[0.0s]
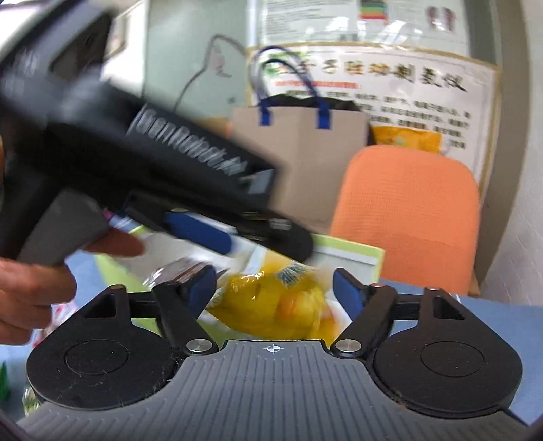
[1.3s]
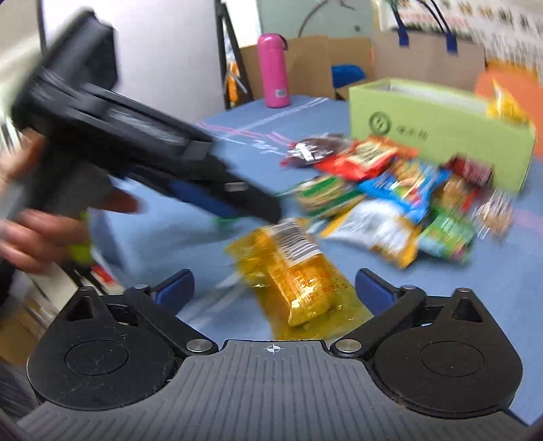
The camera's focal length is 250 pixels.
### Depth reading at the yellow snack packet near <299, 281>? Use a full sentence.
The camera sees the yellow snack packet near <299, 281> at a depth of 14.8cm.

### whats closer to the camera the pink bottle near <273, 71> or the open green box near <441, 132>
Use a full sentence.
Comparing the pink bottle near <273, 71> and the open green box near <441, 132>, the smaller distance from the camera belongs to the open green box.

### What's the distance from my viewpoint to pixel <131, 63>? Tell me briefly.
The camera is separated from pixel <131, 63> by 57.8cm.

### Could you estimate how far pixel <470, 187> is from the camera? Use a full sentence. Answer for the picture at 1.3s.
Relative to the camera, pixel <470, 187> sits at a depth of 22.0cm.

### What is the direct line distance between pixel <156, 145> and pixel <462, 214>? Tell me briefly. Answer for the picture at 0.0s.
The estimated distance from pixel <462, 214> to pixel <156, 145> is 61.5cm.

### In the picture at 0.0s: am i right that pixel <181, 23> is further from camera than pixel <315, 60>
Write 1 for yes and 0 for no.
1

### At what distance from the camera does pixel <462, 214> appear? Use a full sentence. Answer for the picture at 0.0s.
Seen from the camera, pixel <462, 214> lies at a depth of 47.1cm.

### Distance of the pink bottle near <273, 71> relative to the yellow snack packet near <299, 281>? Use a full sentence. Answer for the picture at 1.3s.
As the crow flies, the yellow snack packet near <299, 281> to the pink bottle near <273, 71> is 58.3cm.

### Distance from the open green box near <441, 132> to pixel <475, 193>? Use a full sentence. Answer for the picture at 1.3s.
The vector from pixel <475, 193> to the open green box near <441, 132> has a length of 10.2cm.

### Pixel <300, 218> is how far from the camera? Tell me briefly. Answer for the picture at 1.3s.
The distance between the lens and pixel <300, 218> is 25.4cm.

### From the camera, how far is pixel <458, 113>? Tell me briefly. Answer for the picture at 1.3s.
The range from the camera to pixel <458, 113> is 23.9cm.

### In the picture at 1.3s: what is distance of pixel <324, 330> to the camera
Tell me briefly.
Pixel <324, 330> has a depth from the camera of 14.0cm.

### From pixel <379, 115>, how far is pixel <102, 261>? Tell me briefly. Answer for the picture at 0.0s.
Pixel <379, 115> and pixel <102, 261> sit about 89.2cm from each other.

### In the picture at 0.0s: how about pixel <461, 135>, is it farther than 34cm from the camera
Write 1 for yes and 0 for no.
1

